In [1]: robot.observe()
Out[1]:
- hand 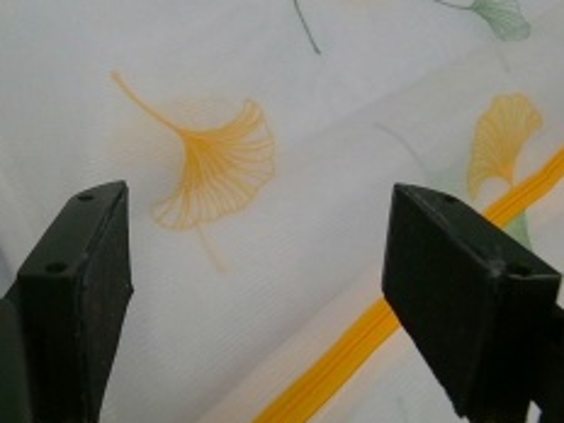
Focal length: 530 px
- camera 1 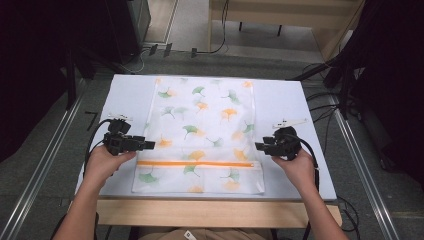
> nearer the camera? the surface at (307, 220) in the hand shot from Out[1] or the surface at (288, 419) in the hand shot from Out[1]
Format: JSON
{"result": "surface at (288, 419) in the hand shot from Out[1]"}
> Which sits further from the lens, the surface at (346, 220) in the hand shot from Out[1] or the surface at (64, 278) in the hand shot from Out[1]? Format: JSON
{"result": "surface at (346, 220) in the hand shot from Out[1]"}
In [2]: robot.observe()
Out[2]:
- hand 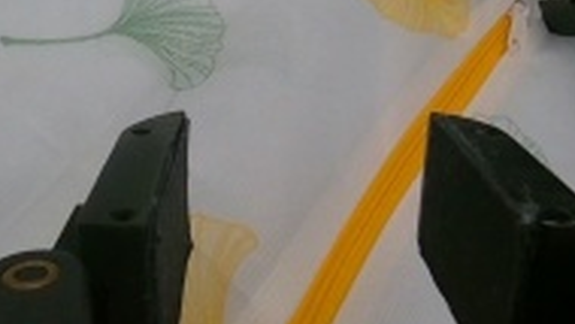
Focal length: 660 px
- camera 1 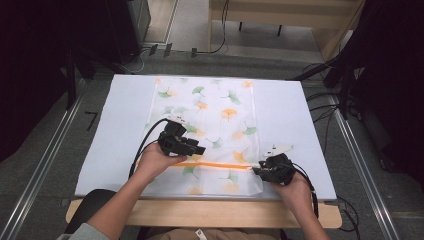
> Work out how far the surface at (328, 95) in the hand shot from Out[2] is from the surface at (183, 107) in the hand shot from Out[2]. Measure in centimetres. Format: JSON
{"result_cm": 5}
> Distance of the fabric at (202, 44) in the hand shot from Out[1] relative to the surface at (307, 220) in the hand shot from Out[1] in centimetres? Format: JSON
{"result_cm": 7}
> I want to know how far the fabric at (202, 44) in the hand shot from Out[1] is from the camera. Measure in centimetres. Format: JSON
{"result_cm": 19}
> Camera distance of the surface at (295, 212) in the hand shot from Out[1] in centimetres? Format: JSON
{"result_cm": 18}
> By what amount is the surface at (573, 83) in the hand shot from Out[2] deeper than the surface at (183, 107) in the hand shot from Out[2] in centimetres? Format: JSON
{"result_cm": 7}
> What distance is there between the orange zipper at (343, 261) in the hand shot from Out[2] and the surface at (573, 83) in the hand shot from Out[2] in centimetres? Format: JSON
{"result_cm": 13}
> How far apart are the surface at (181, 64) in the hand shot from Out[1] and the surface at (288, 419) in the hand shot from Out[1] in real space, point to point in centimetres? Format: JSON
{"result_cm": 12}
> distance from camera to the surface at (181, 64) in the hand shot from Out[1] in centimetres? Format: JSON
{"result_cm": 18}
